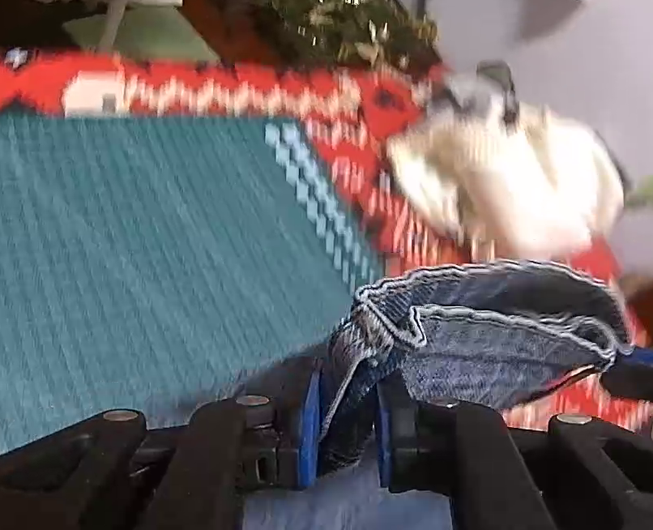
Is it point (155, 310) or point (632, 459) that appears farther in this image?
point (155, 310)

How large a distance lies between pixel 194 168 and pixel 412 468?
0.338 metres

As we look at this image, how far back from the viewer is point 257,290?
0.379 meters

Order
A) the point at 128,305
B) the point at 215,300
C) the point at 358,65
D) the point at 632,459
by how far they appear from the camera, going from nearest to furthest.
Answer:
the point at 632,459, the point at 128,305, the point at 215,300, the point at 358,65

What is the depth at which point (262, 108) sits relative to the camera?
0.483 m

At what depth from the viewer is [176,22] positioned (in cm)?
126.6

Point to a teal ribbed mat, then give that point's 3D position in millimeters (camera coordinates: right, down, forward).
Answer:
(125,262), at (-116, -1, 336)

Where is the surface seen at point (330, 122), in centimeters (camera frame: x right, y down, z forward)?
(0.3, -12.5, 52.2)

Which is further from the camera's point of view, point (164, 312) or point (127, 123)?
point (127, 123)

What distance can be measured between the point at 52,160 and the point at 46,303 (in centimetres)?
9.9

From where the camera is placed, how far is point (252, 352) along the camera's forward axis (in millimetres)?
351

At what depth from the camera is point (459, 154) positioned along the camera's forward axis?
0.490 m

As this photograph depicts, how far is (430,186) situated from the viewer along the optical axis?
510 millimetres

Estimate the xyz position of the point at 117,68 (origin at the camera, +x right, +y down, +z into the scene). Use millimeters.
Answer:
(-159, -146, 419)

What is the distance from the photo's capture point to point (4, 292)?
284 mm

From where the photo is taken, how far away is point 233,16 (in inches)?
56.53

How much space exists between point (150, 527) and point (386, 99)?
0.574m

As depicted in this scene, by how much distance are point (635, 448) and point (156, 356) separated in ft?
0.894
